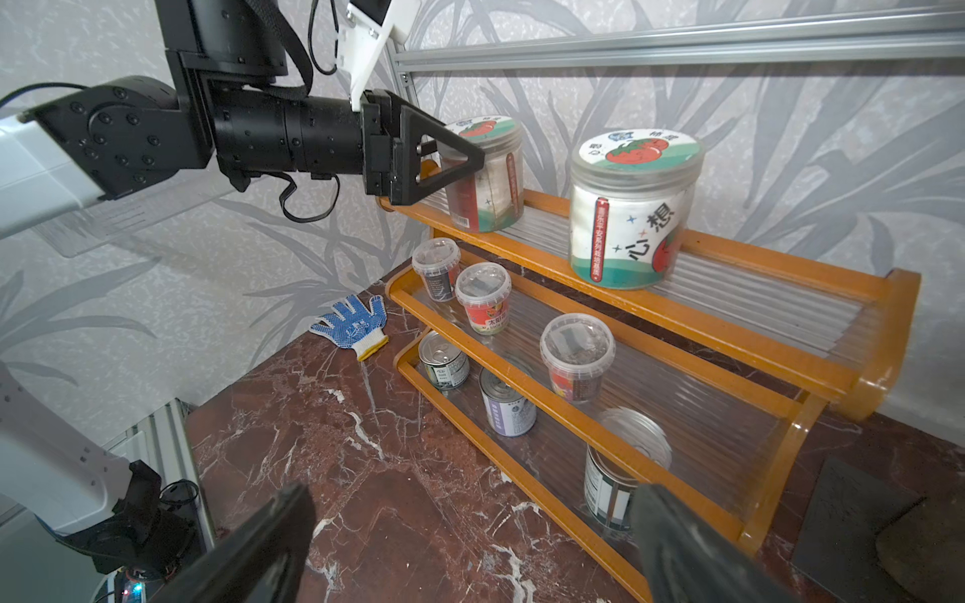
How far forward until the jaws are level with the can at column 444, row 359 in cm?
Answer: It's 37.7 cm.
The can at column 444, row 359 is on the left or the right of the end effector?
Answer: Left.
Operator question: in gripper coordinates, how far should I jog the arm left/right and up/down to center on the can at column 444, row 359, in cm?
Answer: Move 4.7 cm to the left and 22.2 cm down.
